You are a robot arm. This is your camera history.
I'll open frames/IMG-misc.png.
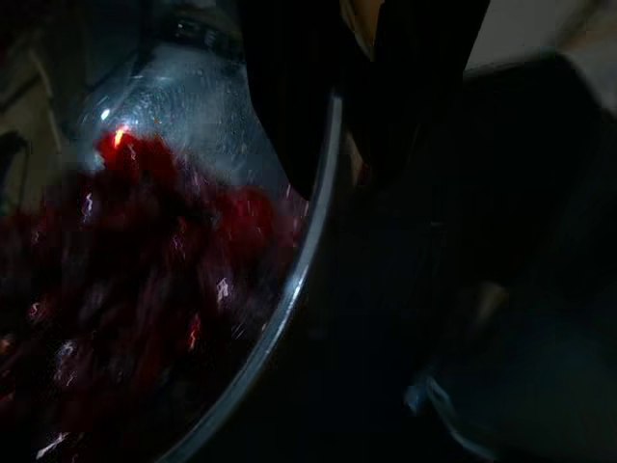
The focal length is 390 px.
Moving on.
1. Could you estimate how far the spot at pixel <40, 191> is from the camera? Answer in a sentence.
The spot at pixel <40, 191> sits about 7.4 inches away.
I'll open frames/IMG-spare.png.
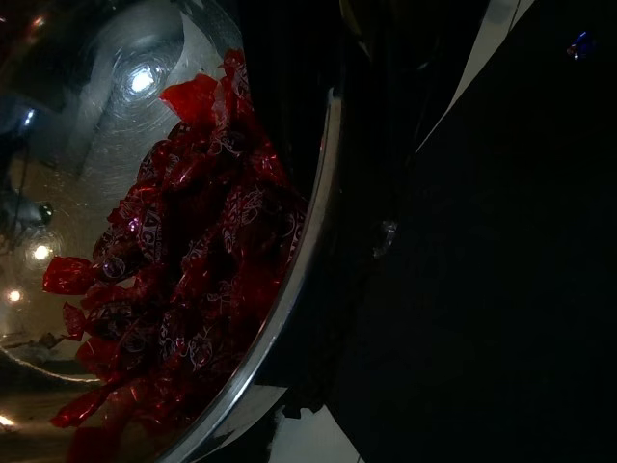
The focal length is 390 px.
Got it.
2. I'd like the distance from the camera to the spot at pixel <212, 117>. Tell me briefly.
6.0 inches.
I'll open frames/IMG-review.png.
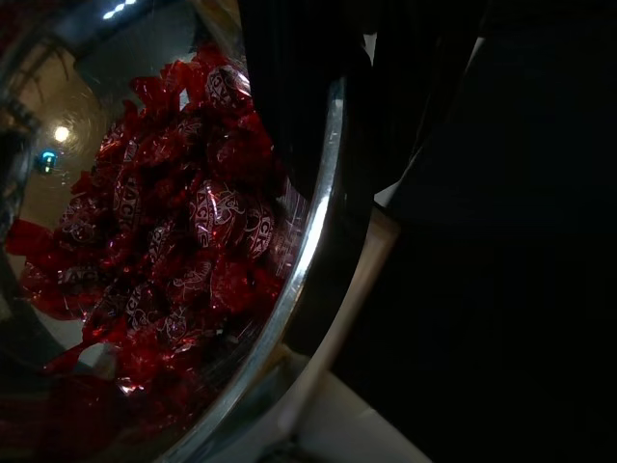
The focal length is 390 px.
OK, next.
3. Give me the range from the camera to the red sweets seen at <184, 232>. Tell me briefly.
About 5.8 inches.
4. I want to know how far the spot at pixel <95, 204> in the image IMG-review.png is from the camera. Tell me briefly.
Close to 6.5 inches.
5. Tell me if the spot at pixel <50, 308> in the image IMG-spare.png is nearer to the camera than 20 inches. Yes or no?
Yes.
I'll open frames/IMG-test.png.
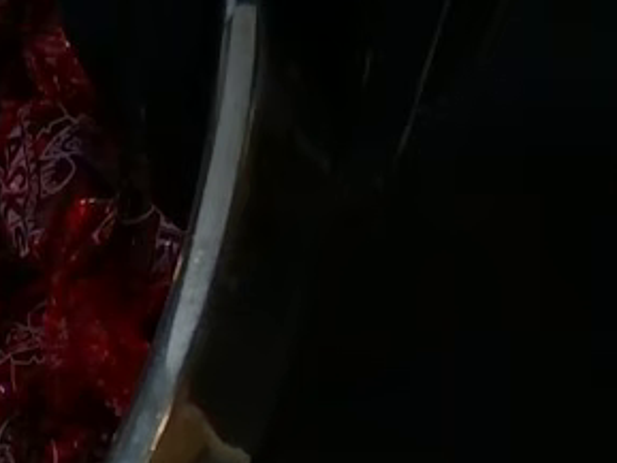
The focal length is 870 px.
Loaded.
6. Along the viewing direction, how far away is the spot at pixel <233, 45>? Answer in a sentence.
Its depth is about 2.6 inches.
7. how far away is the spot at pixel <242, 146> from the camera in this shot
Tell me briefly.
Roughly 2.4 inches from the viewpoint.
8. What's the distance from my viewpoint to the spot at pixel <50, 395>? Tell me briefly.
Maybe 4.5 inches.
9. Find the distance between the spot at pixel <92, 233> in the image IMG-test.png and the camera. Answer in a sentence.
I'd estimate 4.3 inches.
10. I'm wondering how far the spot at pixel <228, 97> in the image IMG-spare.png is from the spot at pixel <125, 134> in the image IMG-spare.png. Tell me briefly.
Estimated: 2.0 inches.
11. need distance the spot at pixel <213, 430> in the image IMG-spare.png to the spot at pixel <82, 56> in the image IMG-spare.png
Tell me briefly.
Somewhere around 7.8 inches.
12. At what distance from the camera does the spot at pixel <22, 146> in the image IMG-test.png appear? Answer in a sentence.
Its depth is about 4.5 inches.
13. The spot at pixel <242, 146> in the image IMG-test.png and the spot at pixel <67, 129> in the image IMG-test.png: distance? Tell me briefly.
Looks like 2.3 inches.
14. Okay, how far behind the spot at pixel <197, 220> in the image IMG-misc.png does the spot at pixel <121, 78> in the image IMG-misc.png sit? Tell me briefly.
1.5 inches behind.
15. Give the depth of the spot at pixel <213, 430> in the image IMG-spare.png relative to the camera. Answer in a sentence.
I'd estimate 2.6 inches.
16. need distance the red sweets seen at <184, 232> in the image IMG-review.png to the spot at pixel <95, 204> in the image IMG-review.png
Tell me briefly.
Best guess: 1.9 inches.
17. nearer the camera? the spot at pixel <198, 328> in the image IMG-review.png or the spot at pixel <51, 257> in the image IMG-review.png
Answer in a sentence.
The spot at pixel <198, 328> in the image IMG-review.png is closest.
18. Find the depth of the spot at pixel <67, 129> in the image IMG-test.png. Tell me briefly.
4.4 inches, roughly.
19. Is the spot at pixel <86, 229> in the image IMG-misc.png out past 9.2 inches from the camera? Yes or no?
No.
